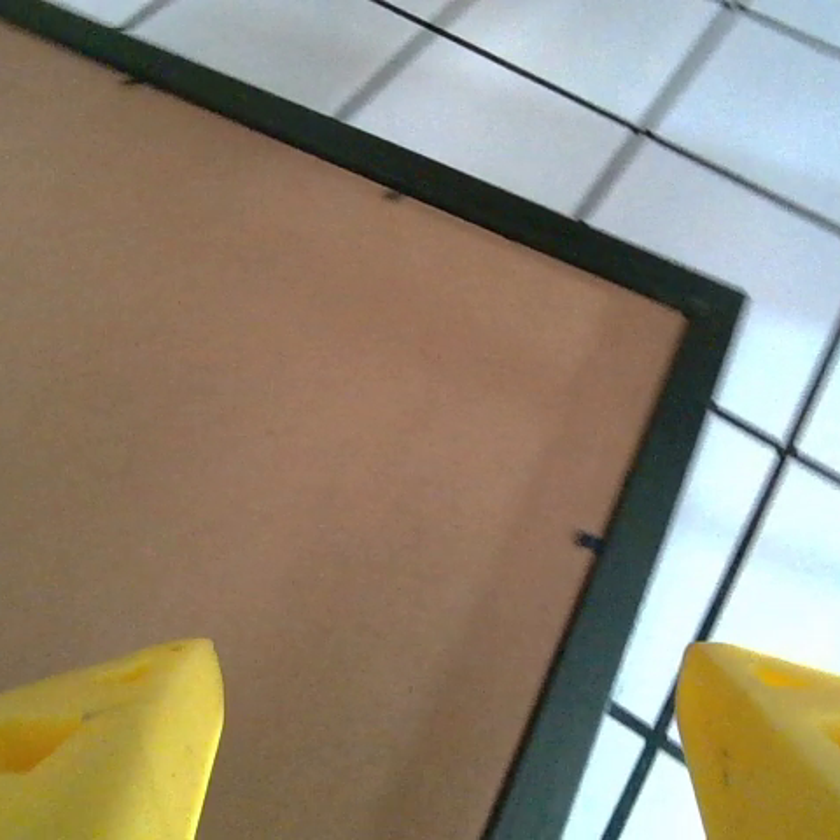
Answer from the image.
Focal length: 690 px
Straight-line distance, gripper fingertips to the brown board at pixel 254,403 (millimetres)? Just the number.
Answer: 139
